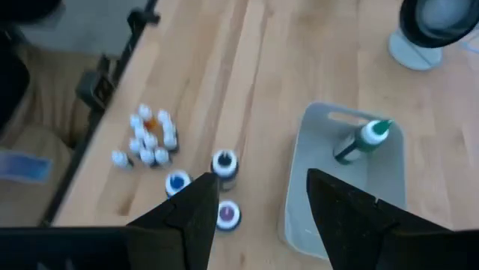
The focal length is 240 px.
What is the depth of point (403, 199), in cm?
28.6
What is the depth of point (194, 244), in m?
0.069
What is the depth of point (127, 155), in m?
0.367
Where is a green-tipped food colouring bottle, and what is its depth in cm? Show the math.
Pixel: (361, 142)
Opposite edges: (357, 128), (369, 151)
Size in the image = sqrt((369 - 357)**2 + (151 - 128)**2) = 26 px
Physical size ~ 3.4 cm
Depth = focal length * physical size / size in the image = 240 * 3.4 / 26 = 31.4 cm
